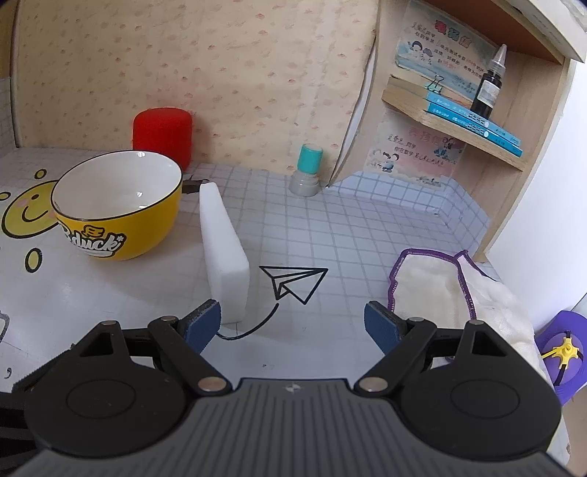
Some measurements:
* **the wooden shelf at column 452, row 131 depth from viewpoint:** 208 millimeters.
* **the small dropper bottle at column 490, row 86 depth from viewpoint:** 196 millimeters.
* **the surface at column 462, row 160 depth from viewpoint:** 341 millimeters.
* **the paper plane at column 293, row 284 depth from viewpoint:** 232 millimeters.
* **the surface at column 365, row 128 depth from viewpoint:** 323 millimeters.
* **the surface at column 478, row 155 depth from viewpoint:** 308 millimeters.
